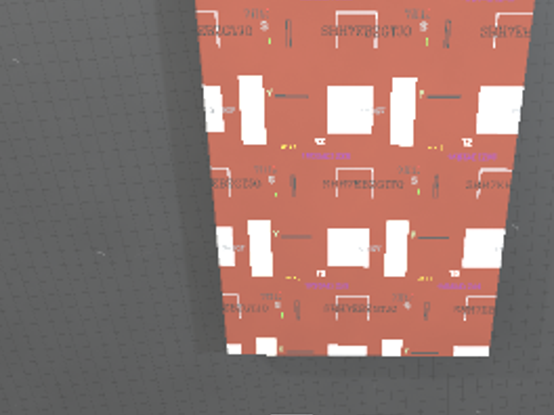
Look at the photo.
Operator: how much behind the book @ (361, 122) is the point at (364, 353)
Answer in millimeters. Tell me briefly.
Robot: The point at (364, 353) is 48 millimetres farther back.
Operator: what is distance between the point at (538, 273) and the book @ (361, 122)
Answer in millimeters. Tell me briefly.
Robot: ~152 millimetres
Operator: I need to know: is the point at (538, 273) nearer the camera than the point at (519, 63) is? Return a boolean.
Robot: false
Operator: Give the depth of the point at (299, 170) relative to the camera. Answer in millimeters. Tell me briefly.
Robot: 316 millimetres from the camera.
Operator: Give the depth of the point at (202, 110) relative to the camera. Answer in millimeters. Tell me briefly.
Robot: Roughly 331 millimetres.
